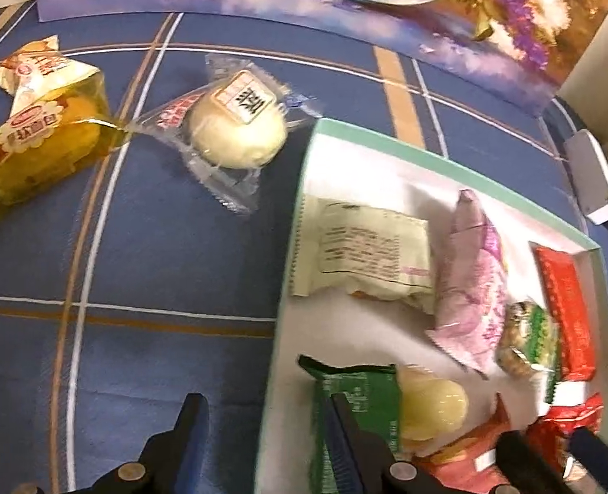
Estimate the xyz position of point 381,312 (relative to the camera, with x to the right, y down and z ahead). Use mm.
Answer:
(45, 36, 202)

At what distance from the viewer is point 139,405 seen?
0.150m

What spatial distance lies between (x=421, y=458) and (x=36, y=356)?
8.33 inches

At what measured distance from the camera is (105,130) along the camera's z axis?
0.617 feet

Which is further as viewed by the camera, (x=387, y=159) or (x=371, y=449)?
(x=387, y=159)

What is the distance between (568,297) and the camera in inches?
9.71

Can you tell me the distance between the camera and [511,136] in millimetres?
336

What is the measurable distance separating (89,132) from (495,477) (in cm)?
30.5

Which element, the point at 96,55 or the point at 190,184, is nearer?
the point at 190,184

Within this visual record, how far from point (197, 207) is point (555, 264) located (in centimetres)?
28.7

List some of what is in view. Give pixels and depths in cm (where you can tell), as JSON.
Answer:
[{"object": "round pale cake", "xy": [432, 408], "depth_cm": 15.3}, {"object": "tray", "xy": [265, 437]}]

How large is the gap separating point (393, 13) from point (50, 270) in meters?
0.364

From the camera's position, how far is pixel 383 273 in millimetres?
191

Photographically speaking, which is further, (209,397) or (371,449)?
(209,397)

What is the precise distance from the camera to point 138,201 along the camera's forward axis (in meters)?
0.195

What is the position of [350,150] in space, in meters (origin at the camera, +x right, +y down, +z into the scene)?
(0.031, -0.065, 0.234)

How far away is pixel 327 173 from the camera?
232mm

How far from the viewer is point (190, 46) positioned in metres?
0.267
